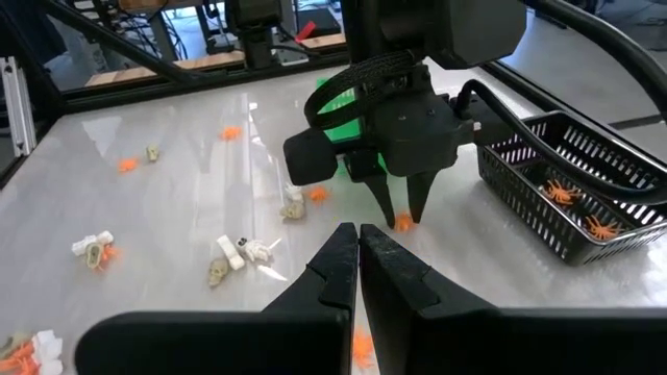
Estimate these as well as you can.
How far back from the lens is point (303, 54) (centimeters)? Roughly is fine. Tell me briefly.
Roughly 63 cm from the viewpoint.

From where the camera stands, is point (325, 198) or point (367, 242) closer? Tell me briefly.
Point (367, 242) sits closer.

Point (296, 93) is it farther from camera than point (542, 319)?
Yes.

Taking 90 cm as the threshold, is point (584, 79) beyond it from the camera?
Yes.

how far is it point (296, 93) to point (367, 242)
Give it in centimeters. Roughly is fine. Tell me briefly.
Around 51 cm.

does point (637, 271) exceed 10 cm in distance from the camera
Yes.

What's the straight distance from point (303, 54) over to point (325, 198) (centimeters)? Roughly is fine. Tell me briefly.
My estimate is 38 cm.

